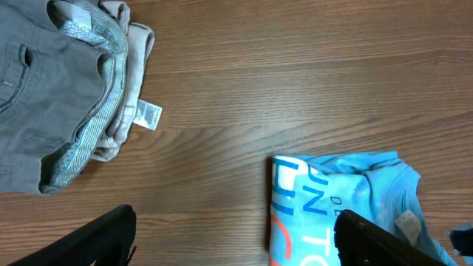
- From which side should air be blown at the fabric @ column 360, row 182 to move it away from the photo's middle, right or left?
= left
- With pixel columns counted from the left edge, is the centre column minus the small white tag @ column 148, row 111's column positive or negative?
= positive
